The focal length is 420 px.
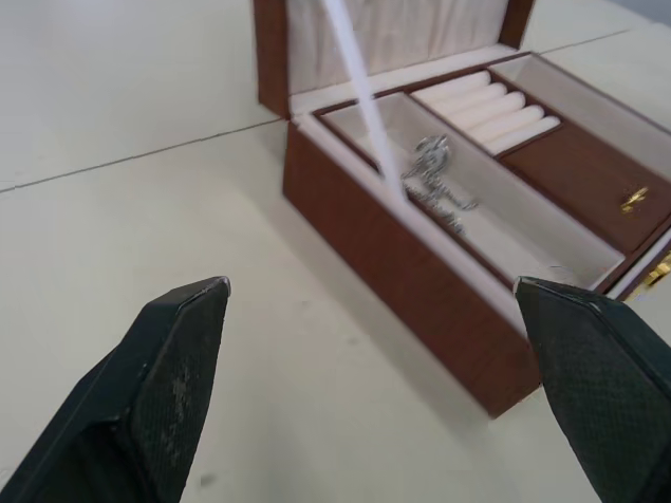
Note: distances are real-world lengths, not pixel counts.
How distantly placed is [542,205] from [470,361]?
3.24 inches

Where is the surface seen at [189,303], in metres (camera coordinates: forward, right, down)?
(0.077, -0.027, 0.010)

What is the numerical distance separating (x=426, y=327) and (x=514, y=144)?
0.116m

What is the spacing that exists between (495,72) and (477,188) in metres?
0.108

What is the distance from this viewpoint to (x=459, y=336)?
0.584ft

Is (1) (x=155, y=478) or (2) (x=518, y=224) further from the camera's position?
(2) (x=518, y=224)

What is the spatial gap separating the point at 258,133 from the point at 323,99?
7.1cm

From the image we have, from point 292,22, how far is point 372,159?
0.093 m

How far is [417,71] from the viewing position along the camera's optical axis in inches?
11.19

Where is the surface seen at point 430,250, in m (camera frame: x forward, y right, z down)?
(0.172, 0.039, 0.000)

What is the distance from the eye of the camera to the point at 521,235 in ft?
0.692

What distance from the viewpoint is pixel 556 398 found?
0.274 ft

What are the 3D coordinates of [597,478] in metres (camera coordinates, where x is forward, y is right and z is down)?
(0.071, 0.045, 0.039)

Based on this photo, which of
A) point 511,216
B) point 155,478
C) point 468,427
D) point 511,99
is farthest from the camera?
point 511,99

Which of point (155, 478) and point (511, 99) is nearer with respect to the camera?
point (155, 478)

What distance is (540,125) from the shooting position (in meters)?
0.247

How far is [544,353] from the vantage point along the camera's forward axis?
0.283ft

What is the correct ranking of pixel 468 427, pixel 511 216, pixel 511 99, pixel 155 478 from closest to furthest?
1. pixel 155 478
2. pixel 468 427
3. pixel 511 216
4. pixel 511 99

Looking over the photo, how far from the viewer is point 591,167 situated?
0.738 ft

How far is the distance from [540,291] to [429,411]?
0.111 metres

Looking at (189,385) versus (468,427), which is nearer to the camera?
(189,385)

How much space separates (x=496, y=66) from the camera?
296 mm

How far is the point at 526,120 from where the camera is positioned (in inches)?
9.96
